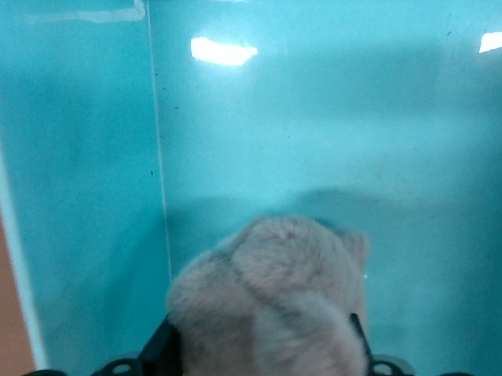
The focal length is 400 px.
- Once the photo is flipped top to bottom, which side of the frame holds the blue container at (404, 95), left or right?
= right
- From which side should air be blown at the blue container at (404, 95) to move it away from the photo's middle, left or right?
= left
